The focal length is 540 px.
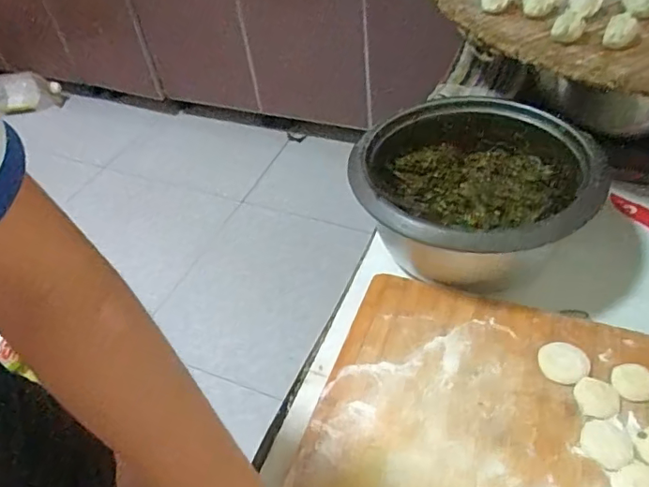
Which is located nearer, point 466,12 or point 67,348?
point 67,348

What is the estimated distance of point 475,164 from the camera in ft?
2.116

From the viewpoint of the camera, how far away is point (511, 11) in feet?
2.112

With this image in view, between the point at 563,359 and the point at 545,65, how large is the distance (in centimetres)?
31.0

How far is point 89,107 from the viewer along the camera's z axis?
93.48 inches

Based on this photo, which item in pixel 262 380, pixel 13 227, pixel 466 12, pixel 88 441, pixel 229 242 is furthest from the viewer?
pixel 229 242

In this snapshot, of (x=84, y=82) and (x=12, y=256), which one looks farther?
(x=84, y=82)

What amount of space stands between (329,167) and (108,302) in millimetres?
1547

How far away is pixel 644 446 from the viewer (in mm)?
430

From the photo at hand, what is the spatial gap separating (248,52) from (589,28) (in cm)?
151.4

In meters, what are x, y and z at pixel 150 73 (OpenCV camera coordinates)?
(-0.688, -0.673, 2.143)

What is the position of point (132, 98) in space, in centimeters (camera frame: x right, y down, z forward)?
(-80.9, -61.1, 228.7)

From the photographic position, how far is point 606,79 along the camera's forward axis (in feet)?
1.748

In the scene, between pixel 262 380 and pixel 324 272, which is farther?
pixel 324 272

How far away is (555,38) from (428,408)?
0.406 metres

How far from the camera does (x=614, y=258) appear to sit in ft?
2.142

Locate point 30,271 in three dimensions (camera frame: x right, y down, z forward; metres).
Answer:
(-0.165, 0.016, 0.304)

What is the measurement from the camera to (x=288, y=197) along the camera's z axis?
1817 millimetres

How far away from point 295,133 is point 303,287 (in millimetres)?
711

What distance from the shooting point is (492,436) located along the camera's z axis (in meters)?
0.456

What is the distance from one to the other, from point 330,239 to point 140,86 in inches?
44.69

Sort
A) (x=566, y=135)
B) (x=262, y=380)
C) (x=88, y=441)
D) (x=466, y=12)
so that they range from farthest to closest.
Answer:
(x=262, y=380), (x=466, y=12), (x=566, y=135), (x=88, y=441)

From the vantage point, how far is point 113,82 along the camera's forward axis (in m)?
2.263
